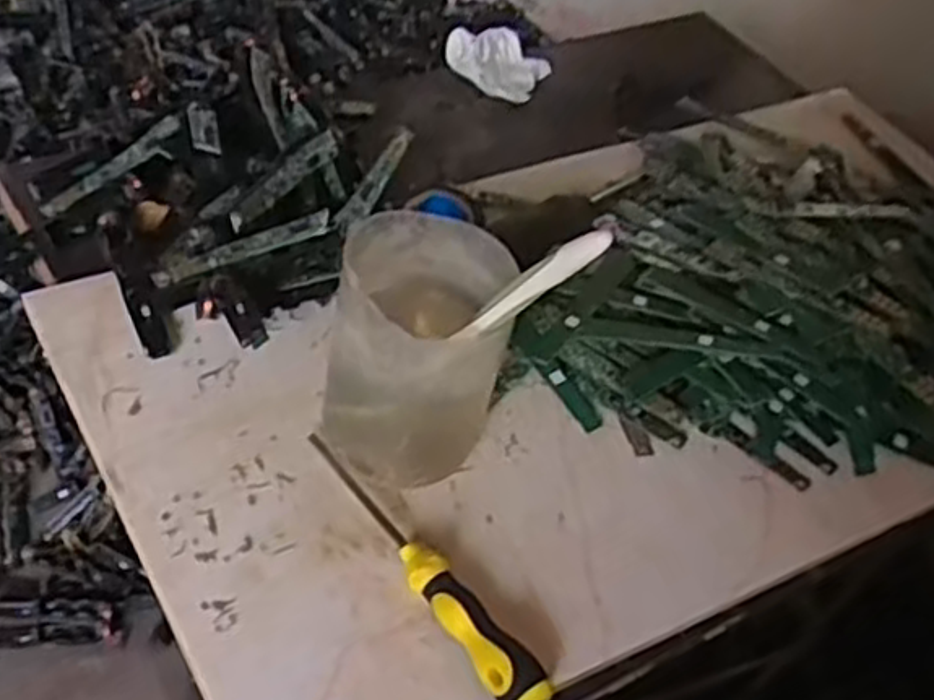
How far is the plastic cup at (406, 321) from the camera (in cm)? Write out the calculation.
Opposite edges: (442, 216), (394, 490)
Physical size ≈ 12.8 cm
Apparent size = √((442 - 394)² + (490 - 216)²) = 278 px
Focal length ≈ 1050 px
Distance from the camera = focal length × physical size / apparent size = 1050 × 12.8 / 278 = 48.3 cm
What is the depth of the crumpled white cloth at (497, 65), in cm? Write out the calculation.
Opposite edges: (453, 29), (532, 94)
Physical size ≈ 7.1 cm
Apparent size = √((532 - 453)² + (94 - 29)²) = 102 px
Distance from the camera = focal length × physical size / apparent size = 1050 × 7.1 / 102 = 73.1 cm
